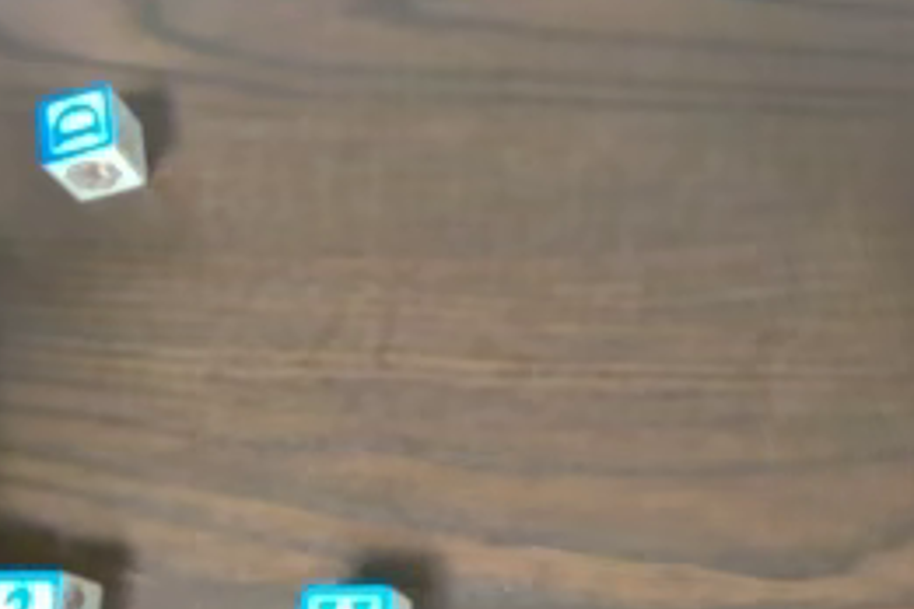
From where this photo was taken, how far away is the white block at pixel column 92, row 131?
43.2 centimetres
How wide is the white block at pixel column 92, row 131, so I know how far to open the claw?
3.6 centimetres
